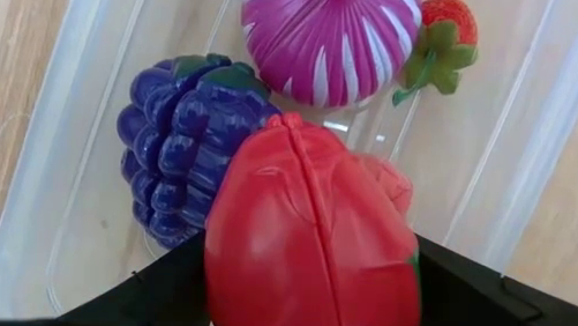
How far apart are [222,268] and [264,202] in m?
0.02

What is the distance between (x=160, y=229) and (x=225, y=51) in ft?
0.24

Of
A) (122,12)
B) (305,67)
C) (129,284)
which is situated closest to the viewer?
(129,284)

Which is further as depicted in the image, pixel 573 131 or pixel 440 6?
pixel 573 131

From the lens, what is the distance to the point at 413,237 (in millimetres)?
82

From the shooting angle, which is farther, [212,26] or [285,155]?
[212,26]

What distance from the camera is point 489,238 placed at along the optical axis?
0.15 metres

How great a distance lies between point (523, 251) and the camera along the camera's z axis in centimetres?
15.3

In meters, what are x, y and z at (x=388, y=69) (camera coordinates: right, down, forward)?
(0.029, -0.027, 0.112)

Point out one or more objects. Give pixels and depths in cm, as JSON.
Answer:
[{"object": "red toy tomato", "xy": [306, 260], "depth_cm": 7.1}]

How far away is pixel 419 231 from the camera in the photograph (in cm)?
15.1

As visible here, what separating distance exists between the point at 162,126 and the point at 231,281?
5.3 cm

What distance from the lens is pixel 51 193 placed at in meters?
0.14

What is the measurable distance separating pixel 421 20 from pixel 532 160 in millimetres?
74

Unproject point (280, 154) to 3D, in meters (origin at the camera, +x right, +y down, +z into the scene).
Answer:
(-0.002, -0.002, 0.080)

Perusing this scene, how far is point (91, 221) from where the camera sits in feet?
0.48

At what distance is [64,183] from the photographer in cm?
14.4

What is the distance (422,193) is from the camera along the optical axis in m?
0.15
